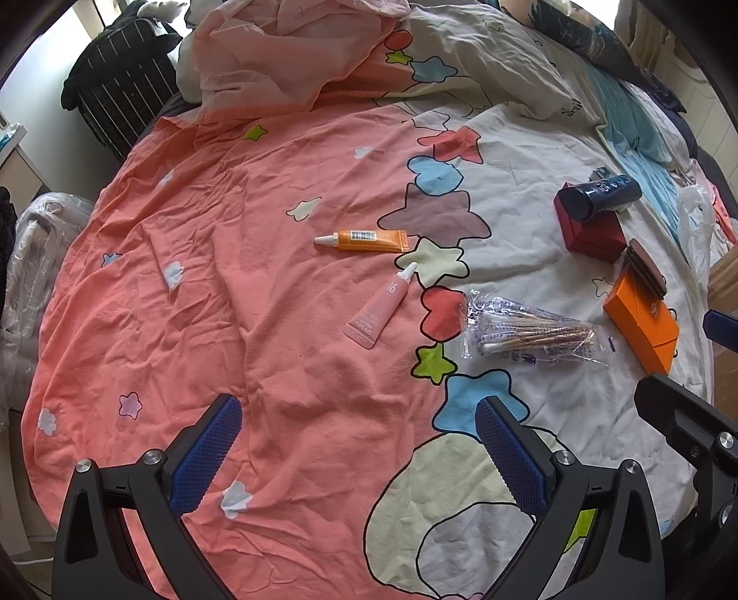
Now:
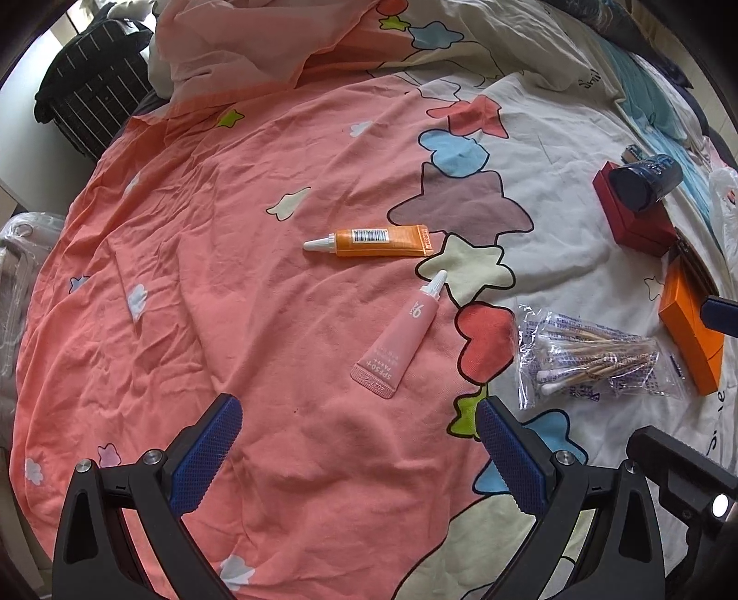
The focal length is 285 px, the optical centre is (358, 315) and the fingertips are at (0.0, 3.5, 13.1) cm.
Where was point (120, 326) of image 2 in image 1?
[153, 295]
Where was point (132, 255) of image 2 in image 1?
[166, 239]
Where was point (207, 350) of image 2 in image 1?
[238, 308]
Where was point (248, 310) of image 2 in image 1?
[270, 283]
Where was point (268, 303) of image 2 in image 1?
[285, 279]
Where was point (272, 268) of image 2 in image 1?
[290, 254]
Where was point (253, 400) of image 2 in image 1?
[270, 345]
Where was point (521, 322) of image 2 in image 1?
[471, 301]
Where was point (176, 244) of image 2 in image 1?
[211, 232]
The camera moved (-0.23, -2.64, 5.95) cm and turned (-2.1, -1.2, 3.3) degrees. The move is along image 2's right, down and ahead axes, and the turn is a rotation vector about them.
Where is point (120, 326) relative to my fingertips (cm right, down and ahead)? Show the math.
Same point in image 1: (153, 295)
Lens distortion: too large to triangulate
Depth ≈ 17.5 cm
Right of the camera ≈ -19.7 cm
Down from the camera ≈ 0.8 cm
Offset = (right, down, depth) − fingertips = (-19.7, 0.8, 17.5) − (0.0, 3.5, 13.1) = (-19.7, -2.7, 4.4) cm
Between the fingers? no
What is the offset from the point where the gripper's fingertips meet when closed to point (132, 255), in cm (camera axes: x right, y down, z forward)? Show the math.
Same point in image 1: (166, 239)
Lens distortion: too large to triangulate
Depth ≈ 19.8 cm
Right of the camera ≈ -20.9 cm
Down from the camera ≈ -5.6 cm
Offset = (right, down, depth) − fingertips = (-20.9, -5.6, 19.8) − (0.0, 3.5, 13.1) = (-20.9, -9.1, 6.7) cm
Between the fingers? no
